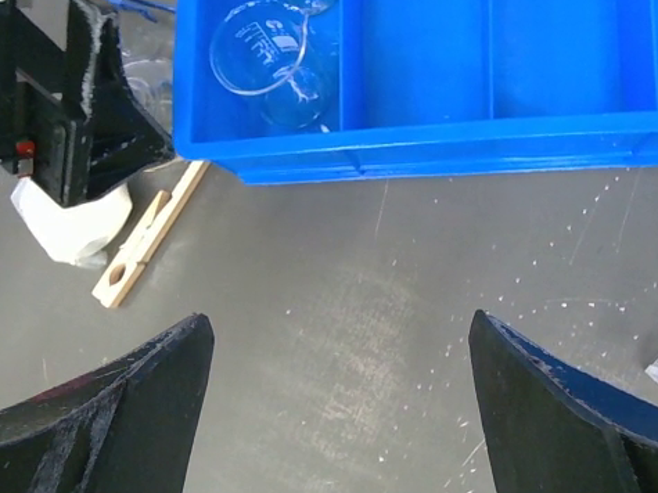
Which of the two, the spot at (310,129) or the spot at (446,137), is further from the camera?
The spot at (310,129)
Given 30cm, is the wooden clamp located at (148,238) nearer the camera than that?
No
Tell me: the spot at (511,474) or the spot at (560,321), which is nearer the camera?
The spot at (511,474)
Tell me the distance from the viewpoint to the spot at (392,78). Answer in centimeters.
Approximately 36.4cm
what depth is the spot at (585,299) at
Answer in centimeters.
Approximately 32.1cm
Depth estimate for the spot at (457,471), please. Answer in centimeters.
Approximately 32.8cm
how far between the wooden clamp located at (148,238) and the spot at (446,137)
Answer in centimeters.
Approximately 22.4cm
